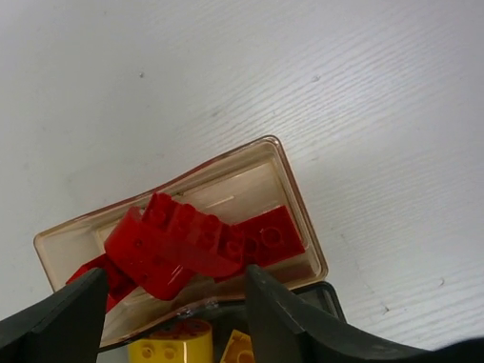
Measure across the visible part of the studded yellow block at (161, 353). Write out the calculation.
Physical span ≈ 5.7 cm
Opposite edges: (129, 356), (212, 350)
Span in pixels = √((212 − 129)² + (356 − 350)²) = 83 px
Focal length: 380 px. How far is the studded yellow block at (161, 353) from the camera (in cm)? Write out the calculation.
Distance = focal length × physical span ÷ span in pixels = 380 × 5.7 ÷ 83 = 26.1 cm
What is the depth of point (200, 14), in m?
0.252
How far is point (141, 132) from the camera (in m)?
0.274
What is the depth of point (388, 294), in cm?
25.1
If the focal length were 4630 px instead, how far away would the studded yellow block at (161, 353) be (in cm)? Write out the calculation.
Distance = focal length × physical span ÷ span in pixels = 4630 × 5.7 ÷ 83 = 318.0 cm
